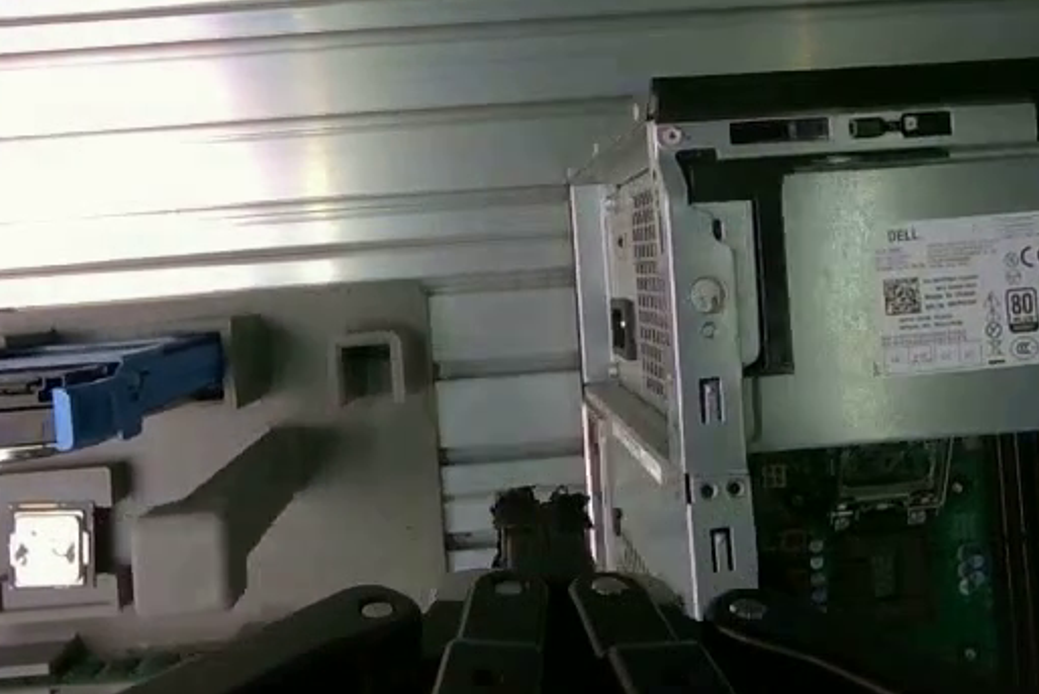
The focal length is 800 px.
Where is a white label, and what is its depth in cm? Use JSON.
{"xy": [993, 294], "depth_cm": 21.8}
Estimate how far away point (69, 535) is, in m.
0.34
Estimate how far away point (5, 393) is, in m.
0.22
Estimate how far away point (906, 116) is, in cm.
20.9
